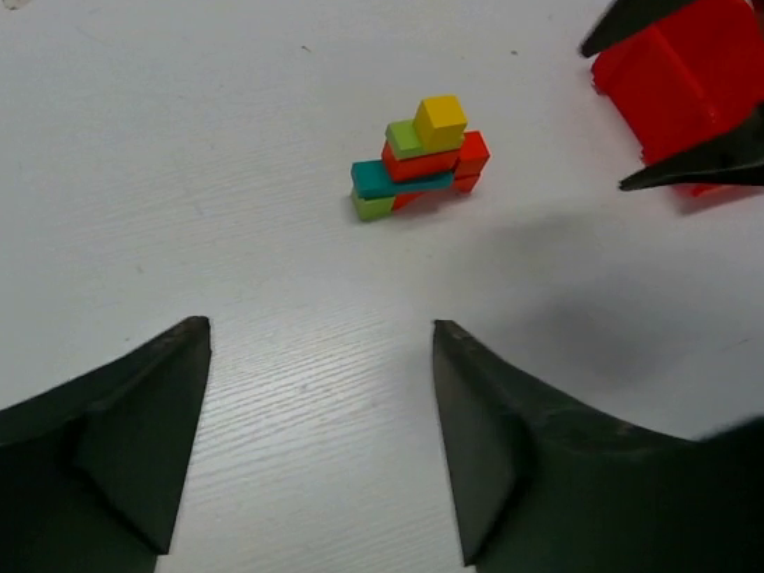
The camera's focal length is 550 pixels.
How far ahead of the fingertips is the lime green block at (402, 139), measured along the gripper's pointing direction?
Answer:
9.0 inches
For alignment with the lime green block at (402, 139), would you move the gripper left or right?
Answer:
right
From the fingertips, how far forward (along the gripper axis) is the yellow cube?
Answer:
8.7 inches
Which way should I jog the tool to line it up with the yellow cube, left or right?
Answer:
right
